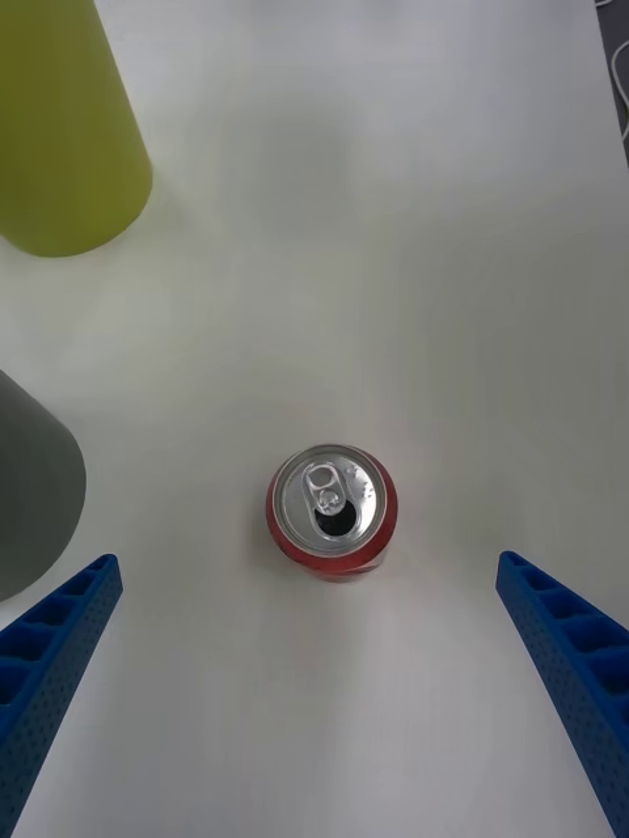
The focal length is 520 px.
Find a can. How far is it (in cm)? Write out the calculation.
Location: (333, 513)
Opposite edges: (268, 487), (393, 533)
Size in pixels = sqrt((393 - 268)^2 + (533 - 487)^2) = 133 px
Actual size ≈ 6.4 cm
Distance = focal length * actual size / size in pixels = 520 * 6.4 / 133 = 25.0 cm
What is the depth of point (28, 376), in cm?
42.7
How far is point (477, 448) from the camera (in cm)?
37.7
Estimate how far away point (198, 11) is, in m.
0.58
